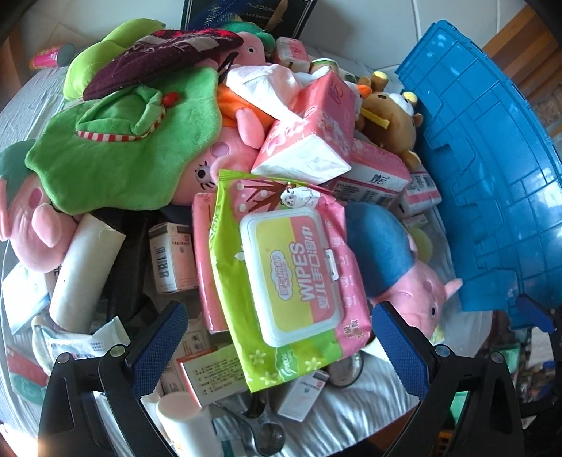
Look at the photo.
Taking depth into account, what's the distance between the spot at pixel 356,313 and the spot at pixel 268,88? 194 millimeters.
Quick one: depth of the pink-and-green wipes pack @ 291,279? 150 millimeters.
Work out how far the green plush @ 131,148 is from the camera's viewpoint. 161 millimeters.
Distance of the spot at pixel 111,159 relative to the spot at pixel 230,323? 164 millimeters.
